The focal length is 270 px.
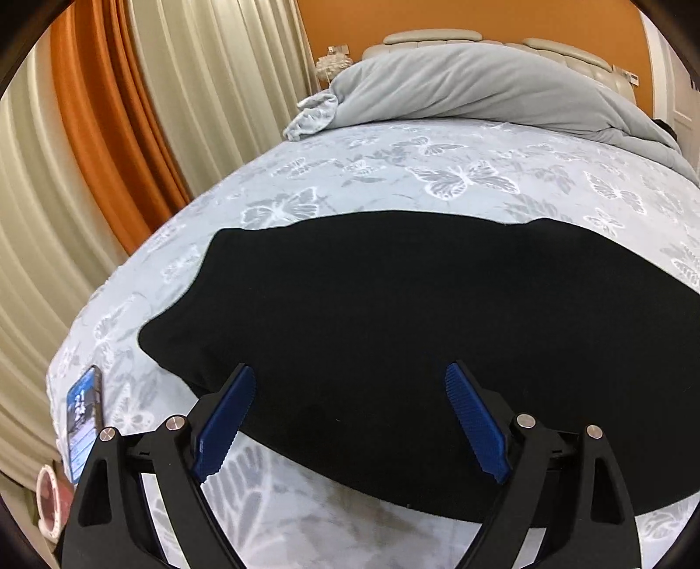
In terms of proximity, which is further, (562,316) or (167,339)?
(167,339)

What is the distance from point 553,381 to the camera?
116 mm

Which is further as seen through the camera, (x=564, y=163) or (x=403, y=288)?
(x=564, y=163)

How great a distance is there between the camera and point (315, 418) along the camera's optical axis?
13.5 cm

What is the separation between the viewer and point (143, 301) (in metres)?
0.276

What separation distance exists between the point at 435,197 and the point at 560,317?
21.3cm

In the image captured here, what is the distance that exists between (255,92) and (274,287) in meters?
1.689

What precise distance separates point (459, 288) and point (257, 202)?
34.5 cm

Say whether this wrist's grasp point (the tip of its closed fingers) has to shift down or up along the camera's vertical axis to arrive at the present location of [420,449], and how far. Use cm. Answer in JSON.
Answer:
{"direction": "down", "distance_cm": 4.1}

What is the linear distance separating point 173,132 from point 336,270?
132.7cm

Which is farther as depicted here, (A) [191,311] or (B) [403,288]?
(A) [191,311]

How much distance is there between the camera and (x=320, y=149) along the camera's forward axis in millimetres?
575

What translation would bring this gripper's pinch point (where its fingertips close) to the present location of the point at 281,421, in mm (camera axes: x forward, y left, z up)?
(6, 38, -37)

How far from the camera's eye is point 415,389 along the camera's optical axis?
0.444 ft

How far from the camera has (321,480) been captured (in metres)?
0.118

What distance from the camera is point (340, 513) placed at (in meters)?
0.103

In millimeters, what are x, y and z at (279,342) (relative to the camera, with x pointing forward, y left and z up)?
(173, 47, -32)

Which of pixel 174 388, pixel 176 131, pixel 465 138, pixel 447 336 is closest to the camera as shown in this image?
pixel 447 336

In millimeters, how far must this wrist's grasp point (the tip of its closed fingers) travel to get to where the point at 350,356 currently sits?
26

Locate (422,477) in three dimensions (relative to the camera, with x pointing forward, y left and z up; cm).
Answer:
(10.3, -3.3, -8.6)

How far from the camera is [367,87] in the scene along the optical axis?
65.1 cm

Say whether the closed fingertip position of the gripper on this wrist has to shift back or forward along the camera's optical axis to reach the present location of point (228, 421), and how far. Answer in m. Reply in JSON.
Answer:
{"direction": "back", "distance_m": 0.048}

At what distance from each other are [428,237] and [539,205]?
18.6 centimetres

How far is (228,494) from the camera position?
0.377 feet

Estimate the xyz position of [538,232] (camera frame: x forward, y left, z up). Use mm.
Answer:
(184, -158, 51)

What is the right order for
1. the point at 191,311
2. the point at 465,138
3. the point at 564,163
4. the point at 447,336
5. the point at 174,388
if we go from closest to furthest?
the point at 447,336, the point at 174,388, the point at 191,311, the point at 564,163, the point at 465,138

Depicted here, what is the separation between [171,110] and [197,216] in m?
1.016
